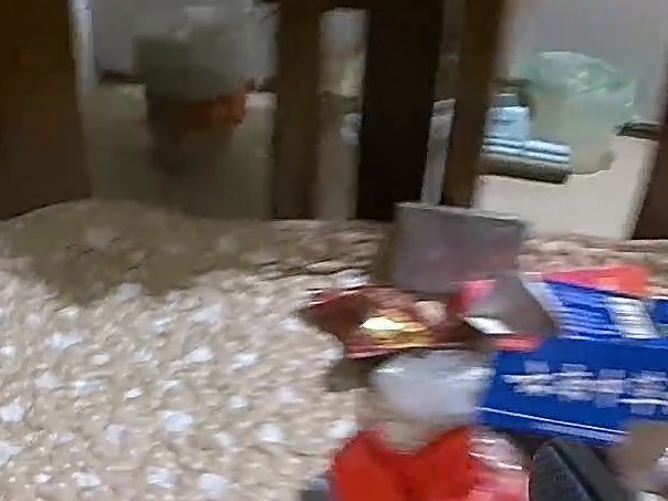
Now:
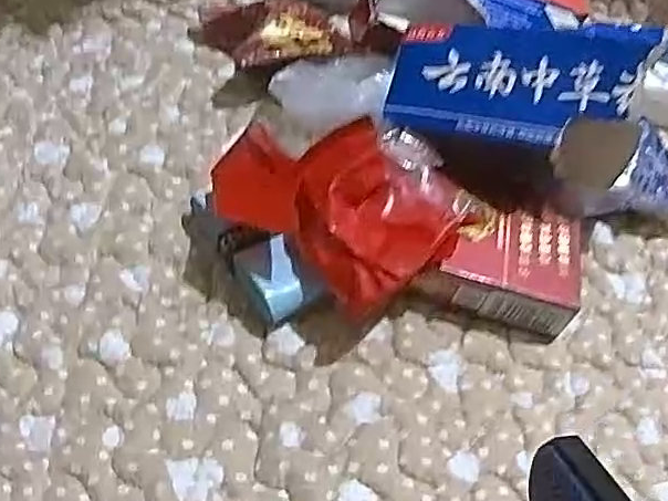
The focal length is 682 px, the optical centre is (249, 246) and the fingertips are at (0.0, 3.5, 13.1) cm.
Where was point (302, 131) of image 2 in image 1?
[407, 431]
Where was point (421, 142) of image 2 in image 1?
[505, 440]
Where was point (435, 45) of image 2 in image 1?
[521, 355]
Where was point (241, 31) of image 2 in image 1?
[347, 319]
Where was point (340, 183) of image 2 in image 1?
[439, 480]
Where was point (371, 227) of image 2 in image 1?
out of view
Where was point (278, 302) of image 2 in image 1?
out of view
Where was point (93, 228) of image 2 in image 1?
[220, 498]
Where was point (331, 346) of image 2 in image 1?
out of view
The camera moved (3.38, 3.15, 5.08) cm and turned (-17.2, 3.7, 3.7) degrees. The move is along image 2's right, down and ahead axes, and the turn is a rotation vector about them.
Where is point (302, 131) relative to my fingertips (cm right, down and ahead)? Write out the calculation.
In image 1: (407, 431)
Lens distortion: too large to triangulate
Depth by eye: about 30.6 cm
Right of the camera = (x - centre x) * depth / focal length = (302 - 249) * 30.6 / 682 = 2.4 cm
Down from the camera = (y - centre y) * depth / focal length = (131 - 246) * 30.6 / 682 = -5.2 cm
From the fingertips = (right, down, depth) - fingertips = (2.4, -5.2, 30.6) - (0.0, 3.5, 13.1) = (2.4, -8.7, 17.5) cm
Between the fingers? no
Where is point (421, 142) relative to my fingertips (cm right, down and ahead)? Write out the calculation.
In image 1: (505, 440)
Lens distortion: too large to triangulate
Depth by eye: about 23.6 cm
Right of the camera: about 6.1 cm
Down from the camera: about -3.7 cm
From the fingertips = (right, down, depth) - fingertips = (6.1, -3.7, 23.6) - (0.0, 3.5, 13.1) = (6.1, -7.2, 10.5) cm
Between the fingers? no
